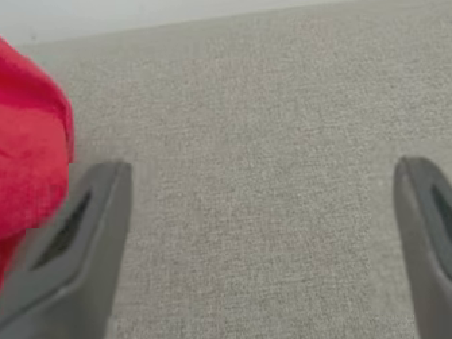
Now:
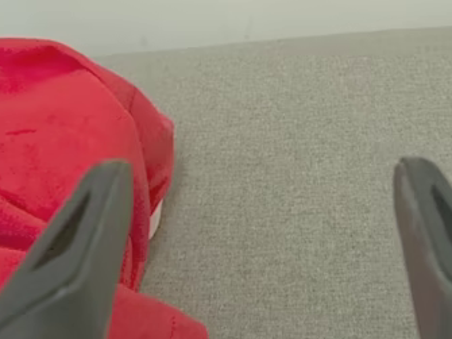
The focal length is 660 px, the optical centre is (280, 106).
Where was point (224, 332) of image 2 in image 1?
hidden
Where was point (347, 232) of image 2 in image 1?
[211, 213]
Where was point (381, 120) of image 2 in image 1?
[251, 100]
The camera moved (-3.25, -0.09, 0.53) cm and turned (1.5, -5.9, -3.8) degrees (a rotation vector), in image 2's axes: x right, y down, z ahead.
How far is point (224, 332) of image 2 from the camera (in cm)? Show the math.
In image 1: hidden, so can't triangulate
Depth by eye ~ 24.8 cm
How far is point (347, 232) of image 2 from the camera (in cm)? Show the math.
In image 1: (211, 213)
Lens distortion: small
Corrected for the turn = (211, 213) rotated by (-1.5, 5.9, 3.8) degrees = (272, 228)
Disparity in x = 272 - 347 = -75 px
Pixels from centre = 272 - 280 = -8 px
Depth = (focal length * move right - pixels from centre * move ahead) / disparity = (660 * (-3.25) - (-8) * 0.53) / (-75) = (-2145 - (-4.24)) / (-75) = -2140.76 / (-75) = 28.5 cm
